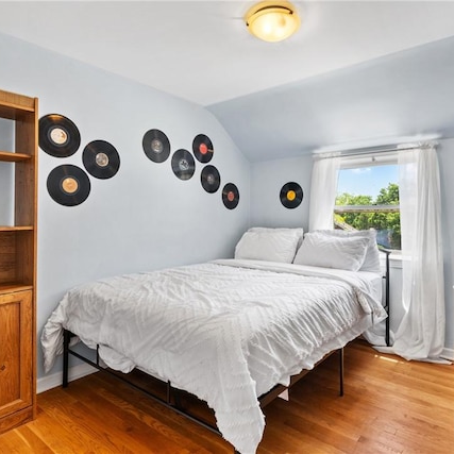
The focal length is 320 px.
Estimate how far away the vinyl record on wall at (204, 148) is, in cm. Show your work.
Edge pixels: (203, 133), (203, 163)
True span ~ 32.1 cm
Span in pixels = 163 - 133 = 30 px
Distance = focal length * true span / span in pixels = 320 * 32.1 / 30 = 342.4 cm
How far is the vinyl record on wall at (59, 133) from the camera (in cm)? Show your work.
Edge pixels: (59, 113), (59, 158)
True span ~ 32.3 cm
Span in pixels = 158 - 113 = 45 px
Distance = focal length * true span / span in pixels = 320 * 32.3 / 45 = 229.7 cm
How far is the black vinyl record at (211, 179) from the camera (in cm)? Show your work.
Edge pixels: (210, 165), (210, 193)
True span ~ 32.0 cm
Span in pixels = 193 - 165 = 28 px
Distance = focal length * true span / span in pixels = 320 * 32.0 / 28 = 365.7 cm
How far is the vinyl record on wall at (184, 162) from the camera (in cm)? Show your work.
Edge pixels: (182, 148), (182, 180)
True span ~ 32.3 cm
Span in pixels = 180 - 148 = 32 px
Distance = focal length * true span / span in pixels = 320 * 32.3 / 32 = 323.0 cm
